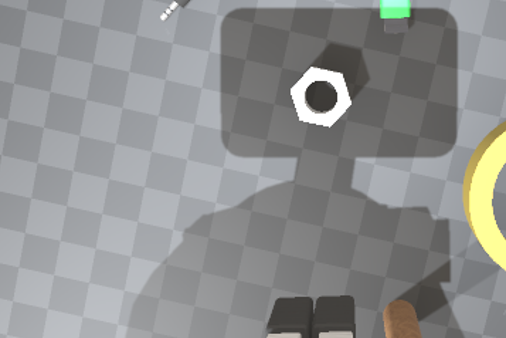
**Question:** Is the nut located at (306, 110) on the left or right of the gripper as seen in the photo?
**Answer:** I'm going with left.

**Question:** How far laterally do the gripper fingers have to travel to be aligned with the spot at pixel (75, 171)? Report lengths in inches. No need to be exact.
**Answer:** 7 in to the left.

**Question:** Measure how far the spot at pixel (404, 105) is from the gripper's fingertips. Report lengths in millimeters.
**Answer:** 278 mm.

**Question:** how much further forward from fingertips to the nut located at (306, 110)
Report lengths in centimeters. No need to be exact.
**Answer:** 26 cm.

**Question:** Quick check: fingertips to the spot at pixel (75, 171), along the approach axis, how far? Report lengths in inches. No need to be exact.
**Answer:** Looks like 11 in.

